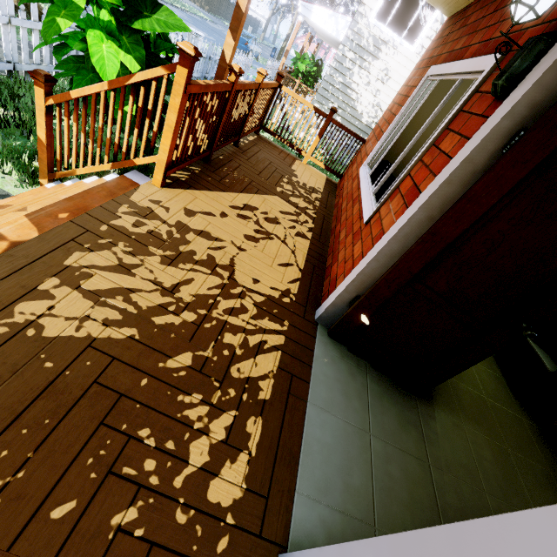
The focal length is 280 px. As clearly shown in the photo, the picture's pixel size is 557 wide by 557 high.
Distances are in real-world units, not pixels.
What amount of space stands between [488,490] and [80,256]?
328 centimetres

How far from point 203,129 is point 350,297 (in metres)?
2.34

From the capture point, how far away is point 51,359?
52.3 inches

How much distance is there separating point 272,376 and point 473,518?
1.59 meters

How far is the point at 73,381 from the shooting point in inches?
51.5

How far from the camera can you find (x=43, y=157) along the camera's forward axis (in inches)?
109

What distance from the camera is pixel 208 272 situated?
2.22 metres

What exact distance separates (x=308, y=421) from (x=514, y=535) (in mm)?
1259

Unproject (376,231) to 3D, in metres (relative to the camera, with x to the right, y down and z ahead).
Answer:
(0.80, -0.38, 2.28)

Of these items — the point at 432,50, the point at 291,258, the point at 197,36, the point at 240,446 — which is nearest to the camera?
the point at 240,446

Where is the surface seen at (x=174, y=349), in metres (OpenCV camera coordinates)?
(-0.62, 0.42, 1.65)

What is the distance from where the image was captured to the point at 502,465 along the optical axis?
2.29m

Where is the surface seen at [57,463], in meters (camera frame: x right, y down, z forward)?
(-0.87, 0.73, 1.10)

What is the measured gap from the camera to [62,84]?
15.2 ft

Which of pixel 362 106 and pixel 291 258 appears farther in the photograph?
pixel 362 106

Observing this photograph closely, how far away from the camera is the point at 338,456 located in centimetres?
167

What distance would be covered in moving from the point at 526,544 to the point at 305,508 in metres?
1.12

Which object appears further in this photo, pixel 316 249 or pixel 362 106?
pixel 362 106

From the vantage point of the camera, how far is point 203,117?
9.25 ft

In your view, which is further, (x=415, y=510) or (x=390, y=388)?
(x=390, y=388)

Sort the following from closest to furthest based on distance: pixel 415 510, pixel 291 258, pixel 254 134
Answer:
pixel 415 510 < pixel 291 258 < pixel 254 134

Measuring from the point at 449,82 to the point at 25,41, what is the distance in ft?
21.7

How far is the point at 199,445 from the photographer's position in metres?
1.37
